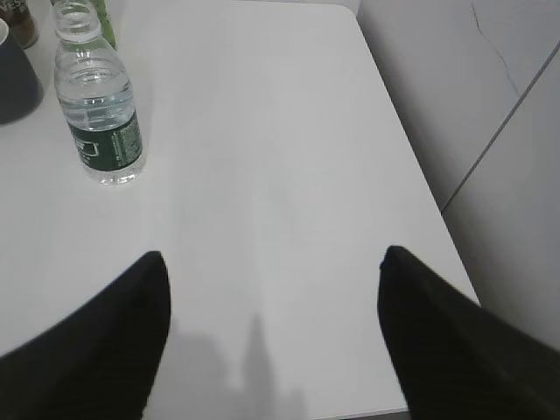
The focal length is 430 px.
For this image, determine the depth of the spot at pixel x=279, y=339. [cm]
35 cm
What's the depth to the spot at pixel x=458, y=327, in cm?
8 cm
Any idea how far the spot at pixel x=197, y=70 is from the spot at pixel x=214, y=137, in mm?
118 mm
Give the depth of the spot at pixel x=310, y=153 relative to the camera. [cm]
48 cm
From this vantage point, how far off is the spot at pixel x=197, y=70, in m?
0.54 m
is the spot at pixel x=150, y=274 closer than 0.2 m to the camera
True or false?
True
